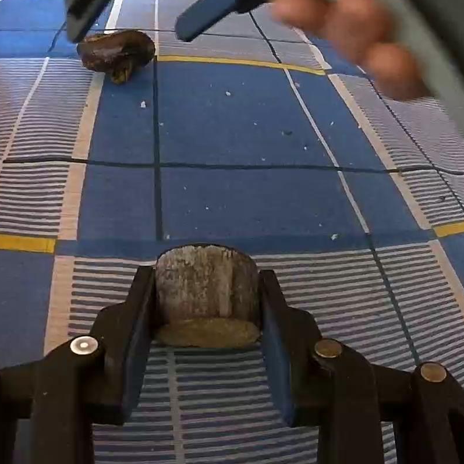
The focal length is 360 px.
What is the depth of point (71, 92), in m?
0.20
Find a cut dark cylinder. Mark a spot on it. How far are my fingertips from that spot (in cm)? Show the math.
Where the fingertips would meet: pixel (202, 278), depth ~ 13.1 cm
Cut dark cylinder: pixel (205, 284), depth ~ 10.0 cm
Forward = object depth - fingertip depth = 10.0 - 13.1 = -3.1 cm
Right of the fingertips ~ 0.1 cm
Down from the fingertips ~ -0.6 cm
Total distance = sqrt(forward**2 + right**2 + down**2) = sqrt((-3.1)**2 + 0.1**2 + (-0.6)**2) = 3.2 cm
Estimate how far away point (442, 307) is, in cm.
12.9
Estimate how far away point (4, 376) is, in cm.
6.6
